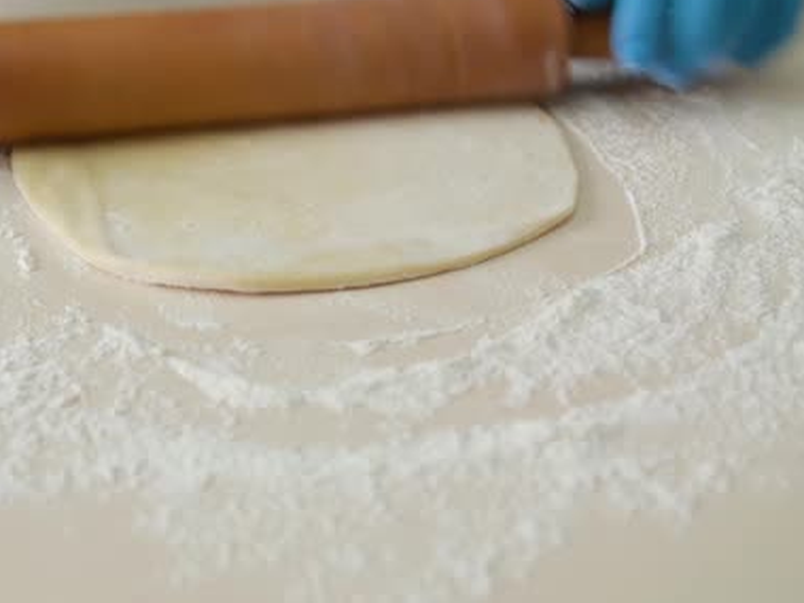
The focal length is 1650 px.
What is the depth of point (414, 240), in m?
0.749
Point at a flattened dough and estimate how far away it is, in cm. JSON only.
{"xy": [306, 198], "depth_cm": 77.9}
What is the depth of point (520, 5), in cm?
84.5
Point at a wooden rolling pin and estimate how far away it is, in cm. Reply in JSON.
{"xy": [249, 62], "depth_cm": 81.6}
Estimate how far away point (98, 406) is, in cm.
66.7
